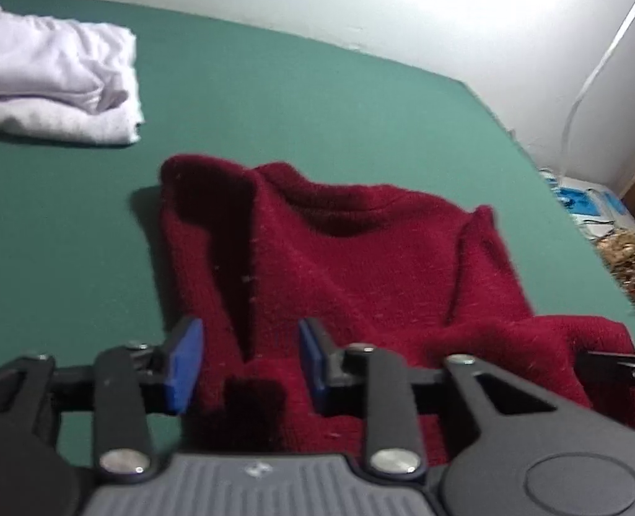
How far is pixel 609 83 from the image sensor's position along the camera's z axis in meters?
0.894

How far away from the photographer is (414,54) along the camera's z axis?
2.292 feet

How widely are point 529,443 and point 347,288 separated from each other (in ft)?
0.791

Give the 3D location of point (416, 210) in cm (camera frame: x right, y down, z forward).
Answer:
(8.3, -3.8, 38.2)

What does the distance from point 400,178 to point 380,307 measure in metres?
0.179

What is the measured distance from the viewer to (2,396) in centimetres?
7.2

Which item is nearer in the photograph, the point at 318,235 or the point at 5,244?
the point at 5,244

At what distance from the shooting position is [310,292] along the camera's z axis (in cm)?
25.3

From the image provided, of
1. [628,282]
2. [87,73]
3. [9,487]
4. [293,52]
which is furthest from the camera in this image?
[628,282]

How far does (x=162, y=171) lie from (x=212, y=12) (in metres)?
0.385

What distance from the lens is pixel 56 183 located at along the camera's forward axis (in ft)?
0.872

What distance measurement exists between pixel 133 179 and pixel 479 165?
1.374 ft

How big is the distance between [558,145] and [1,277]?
44.58 inches

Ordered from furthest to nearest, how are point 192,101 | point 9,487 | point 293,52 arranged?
point 293,52 → point 192,101 → point 9,487

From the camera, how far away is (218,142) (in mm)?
367

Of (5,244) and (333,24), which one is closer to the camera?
(5,244)

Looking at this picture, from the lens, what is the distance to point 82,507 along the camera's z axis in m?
0.052

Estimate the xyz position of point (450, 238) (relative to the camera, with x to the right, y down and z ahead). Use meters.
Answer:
(0.114, -0.015, 0.386)

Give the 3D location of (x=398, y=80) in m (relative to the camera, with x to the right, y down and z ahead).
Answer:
(0.124, -0.257, 0.639)

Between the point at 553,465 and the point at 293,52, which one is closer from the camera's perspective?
the point at 553,465

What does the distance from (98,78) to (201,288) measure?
186mm

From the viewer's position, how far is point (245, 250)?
0.268 meters

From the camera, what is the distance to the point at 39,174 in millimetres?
263
